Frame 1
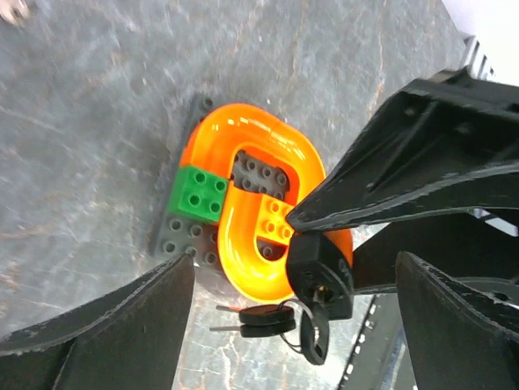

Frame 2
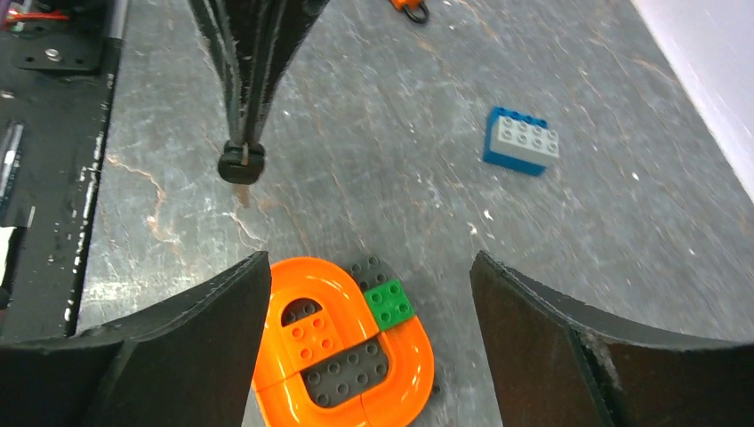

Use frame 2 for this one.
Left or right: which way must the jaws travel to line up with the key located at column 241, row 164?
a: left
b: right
a
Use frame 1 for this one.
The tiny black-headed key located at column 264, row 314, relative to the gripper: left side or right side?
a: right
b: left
b
